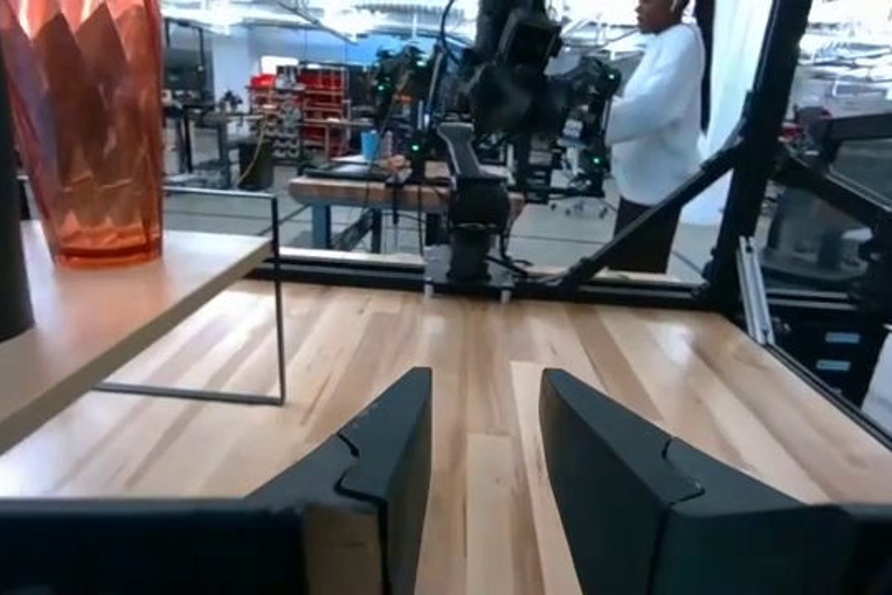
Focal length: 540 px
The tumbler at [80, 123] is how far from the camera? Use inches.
approx. 11.7 in

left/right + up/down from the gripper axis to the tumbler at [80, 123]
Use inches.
left 8.5 in, then up 1.9 in

